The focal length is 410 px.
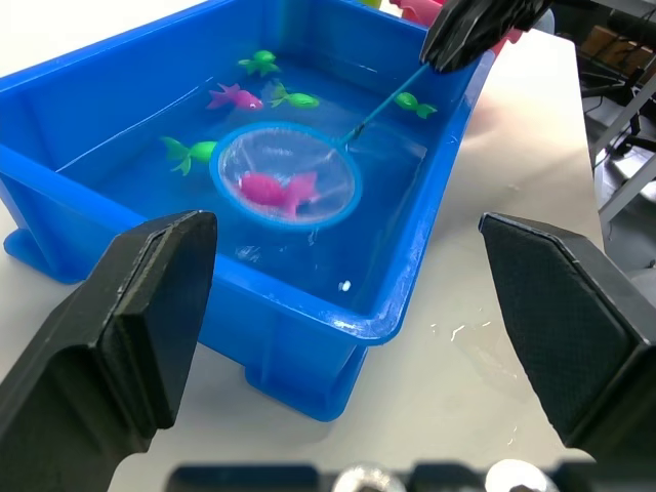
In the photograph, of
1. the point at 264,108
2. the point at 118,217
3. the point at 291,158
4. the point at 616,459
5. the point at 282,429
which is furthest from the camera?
the point at 264,108

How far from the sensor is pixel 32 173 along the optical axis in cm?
12.3

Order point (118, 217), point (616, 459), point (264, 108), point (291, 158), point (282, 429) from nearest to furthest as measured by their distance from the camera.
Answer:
point (616, 459) < point (118, 217) < point (282, 429) < point (291, 158) < point (264, 108)

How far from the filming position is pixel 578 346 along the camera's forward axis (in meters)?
0.065

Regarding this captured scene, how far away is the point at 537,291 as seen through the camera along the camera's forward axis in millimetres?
75

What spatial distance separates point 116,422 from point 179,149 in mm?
192

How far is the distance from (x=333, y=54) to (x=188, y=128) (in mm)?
142

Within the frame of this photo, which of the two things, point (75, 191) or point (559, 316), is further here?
point (75, 191)

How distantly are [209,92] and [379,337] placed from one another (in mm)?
232

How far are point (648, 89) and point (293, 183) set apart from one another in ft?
5.652

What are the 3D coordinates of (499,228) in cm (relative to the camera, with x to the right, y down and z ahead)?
(4.0, -0.5, 9.2)

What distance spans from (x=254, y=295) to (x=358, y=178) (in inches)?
5.08

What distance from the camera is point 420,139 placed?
0.971 ft

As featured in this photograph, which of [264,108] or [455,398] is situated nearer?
[455,398]

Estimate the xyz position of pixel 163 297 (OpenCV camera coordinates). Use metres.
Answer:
(-0.026, 0.008, 0.063)

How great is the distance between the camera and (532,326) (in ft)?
0.253

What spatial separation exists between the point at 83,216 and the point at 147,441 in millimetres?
83

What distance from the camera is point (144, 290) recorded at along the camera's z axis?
0.197 feet

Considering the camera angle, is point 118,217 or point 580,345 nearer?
point 580,345

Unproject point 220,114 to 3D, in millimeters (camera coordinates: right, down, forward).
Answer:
(-71, -90, 269)

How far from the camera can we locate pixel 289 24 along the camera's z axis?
31.8 centimetres

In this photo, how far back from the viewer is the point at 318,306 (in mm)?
108

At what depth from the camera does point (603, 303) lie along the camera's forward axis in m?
0.060
